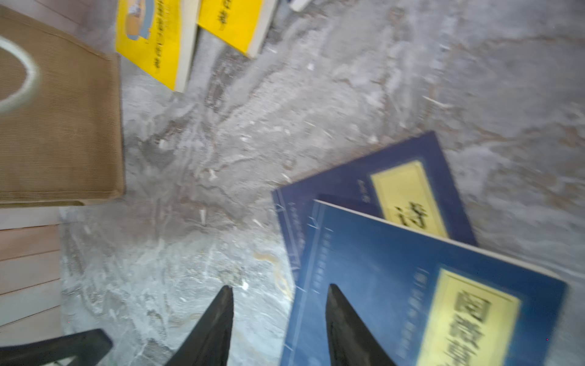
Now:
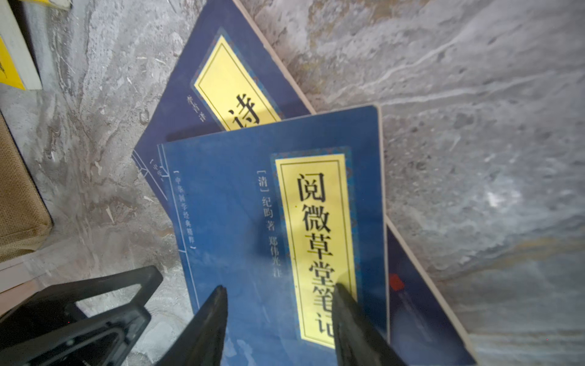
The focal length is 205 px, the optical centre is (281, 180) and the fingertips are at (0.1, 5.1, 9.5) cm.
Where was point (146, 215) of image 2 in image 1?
[247, 234]
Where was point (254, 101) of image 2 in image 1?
[427, 213]
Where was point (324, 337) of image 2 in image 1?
out of view
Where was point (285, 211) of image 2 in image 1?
[434, 310]
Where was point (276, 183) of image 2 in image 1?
[434, 285]
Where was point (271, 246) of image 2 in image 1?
[406, 329]
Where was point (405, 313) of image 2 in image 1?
out of view
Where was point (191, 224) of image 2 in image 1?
[324, 273]
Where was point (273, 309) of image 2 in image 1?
out of view
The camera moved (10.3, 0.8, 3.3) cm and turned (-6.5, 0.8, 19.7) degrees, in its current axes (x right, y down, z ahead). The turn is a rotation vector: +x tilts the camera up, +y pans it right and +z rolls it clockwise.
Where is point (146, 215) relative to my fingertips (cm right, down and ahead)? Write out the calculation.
Match in image 1: (247, 234)
Lens distortion: small
With the camera's turn undone = (247, 234) rotated by (6.5, -0.8, -19.7) degrees = (261, 219)
Shift in x = 261 - 146 = 115 px
Pixels from centre = 261 - 281 = -20 px
Depth = (focal length * move right - pixels from centre * move ahead) / shift = (205 * 10.3 - (-20) * 3.3) / 115 = (2111.5 - (-66)) / 115 = 2177.5 / 115 = 18.9 cm
Right of the camera = (x - centre x) * depth / focal length = (146 - 281) * 18.9 / 205 = -12.4 cm
Down from the camera = (y - centre y) * depth / focal length = (215 - 180) * 18.9 / 205 = 3.2 cm
From the fingertips = (right, down, depth) - fingertips = (-12.4, 3.2, 18.9) - (0.1, 5.1, 9.5) = (-12.5, -1.9, 9.4) cm
Between the fingers? no
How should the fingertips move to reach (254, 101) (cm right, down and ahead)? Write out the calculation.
Match in image 1: (427, 213)
Lens distortion: small
With the camera's turn undone = (427, 213) rotated by (6.5, -0.8, -19.7) degrees = (422, 140)
Shift in x = 422 - 254 = 168 px
Pixels from centre = 422 - 281 = 141 px
Depth = (focal length * move right - pixels from centre * move ahead) / shift = (205 * 10.3 - 141 * 3.3) / 168 = (2111.5 - 465.3) / 168 = 1646.2 / 168 = 9.8 cm
Right of the camera ~ -1.3 cm
Down from the camera ~ -3.5 cm
From the fingertips = (right, down, depth) - fingertips = (-1.3, -3.5, 9.8) - (0.1, 5.1, 9.5) = (-1.4, -8.6, 0.3) cm
Between the fingers? no
